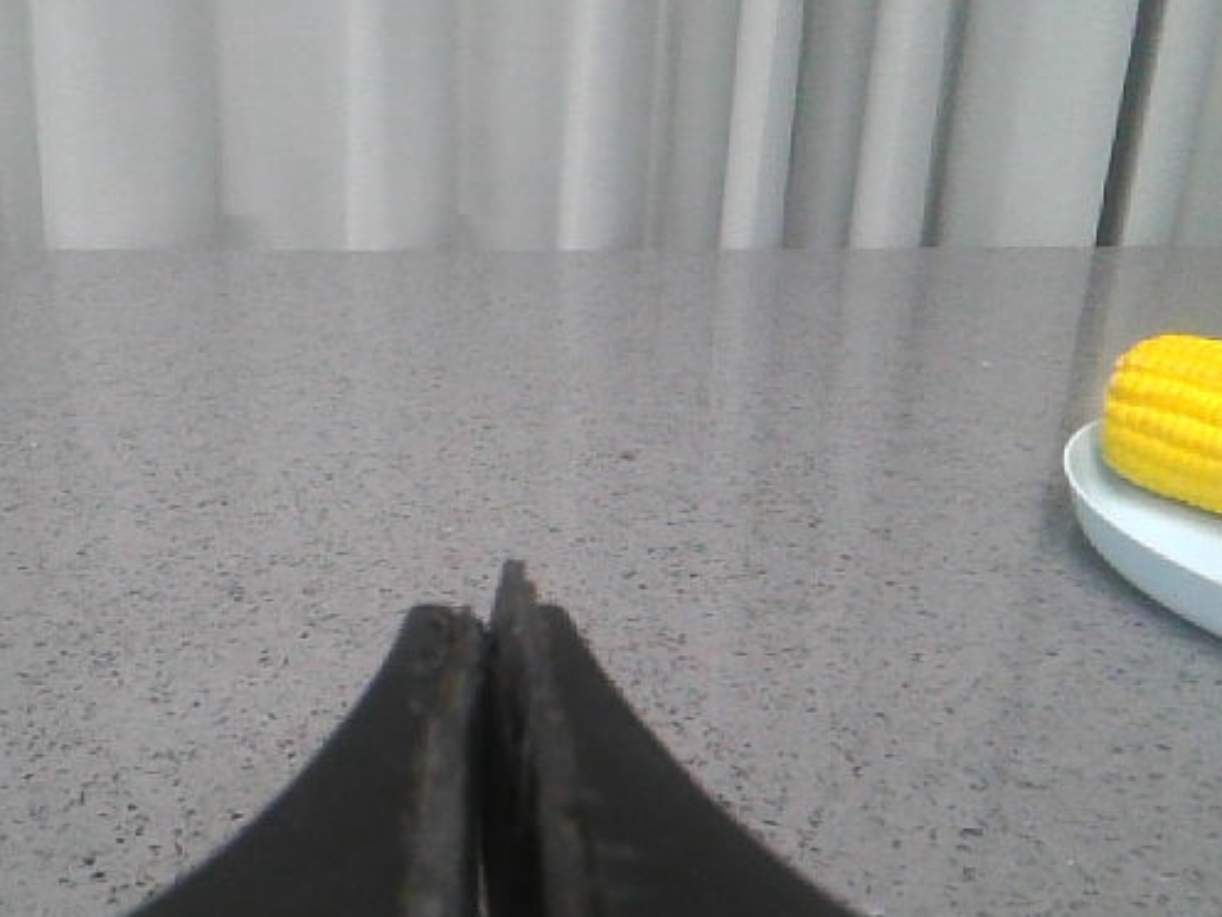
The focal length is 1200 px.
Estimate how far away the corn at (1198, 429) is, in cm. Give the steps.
Physical size ≈ 5.2 cm
Edge pixels: (1184, 502), (1216, 340)
Apparent size = √((1216 − 1184)² + (502 − 340)²) = 165 px
Distance from the camera = focal length × physical size / apparent size = 1200 × 5.2 / 165 = 37.8 cm
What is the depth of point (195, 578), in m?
0.343
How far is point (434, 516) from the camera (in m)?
0.383
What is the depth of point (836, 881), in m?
0.233
